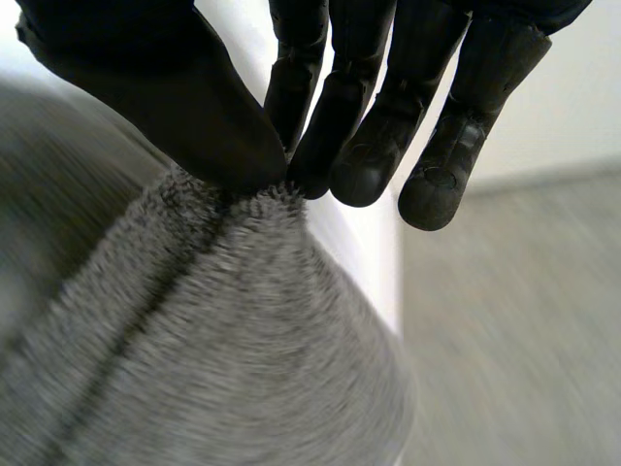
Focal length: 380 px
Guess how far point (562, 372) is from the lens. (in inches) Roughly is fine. 23
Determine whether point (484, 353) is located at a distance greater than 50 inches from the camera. No.
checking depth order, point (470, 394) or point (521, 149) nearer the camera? point (470, 394)
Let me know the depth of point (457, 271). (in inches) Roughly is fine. 30
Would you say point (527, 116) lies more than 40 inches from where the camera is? No.
